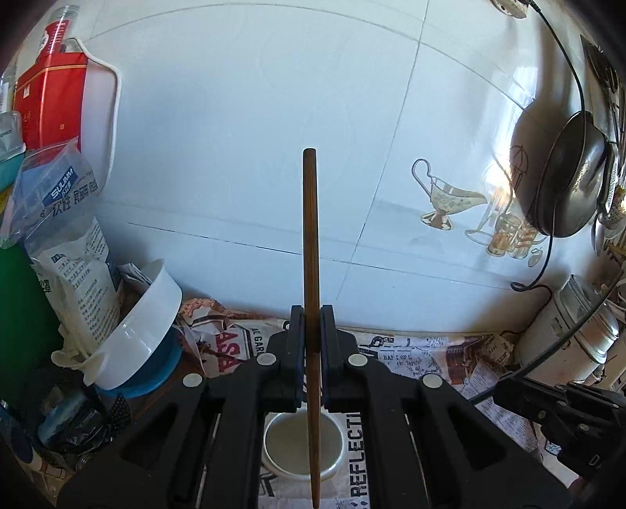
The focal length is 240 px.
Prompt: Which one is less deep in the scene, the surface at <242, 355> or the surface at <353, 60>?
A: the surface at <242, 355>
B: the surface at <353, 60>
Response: B

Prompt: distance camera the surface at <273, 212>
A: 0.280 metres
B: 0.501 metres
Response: A

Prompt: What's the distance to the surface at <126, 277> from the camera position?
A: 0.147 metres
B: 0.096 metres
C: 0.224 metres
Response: C

